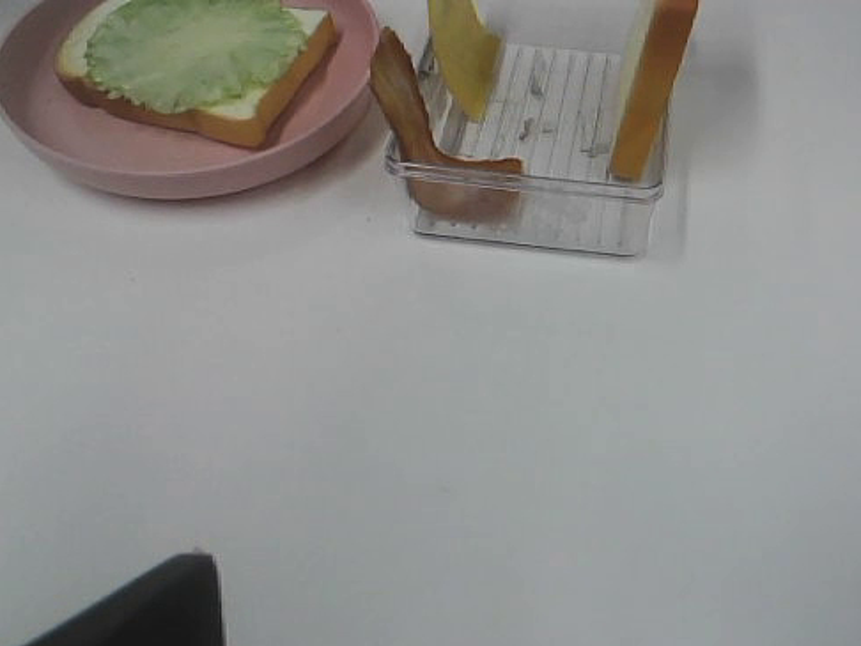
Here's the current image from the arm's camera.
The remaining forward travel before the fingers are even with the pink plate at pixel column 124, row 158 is 38.7 cm.
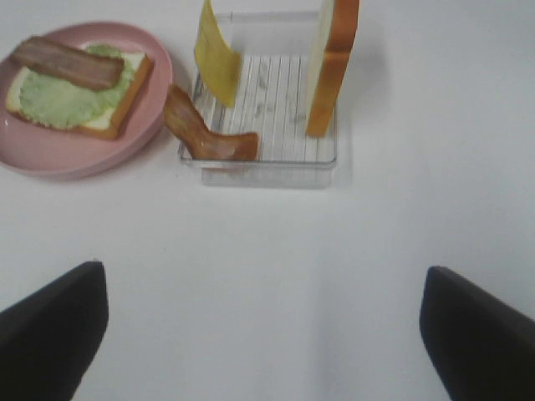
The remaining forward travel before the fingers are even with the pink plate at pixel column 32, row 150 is 30.4 cm.
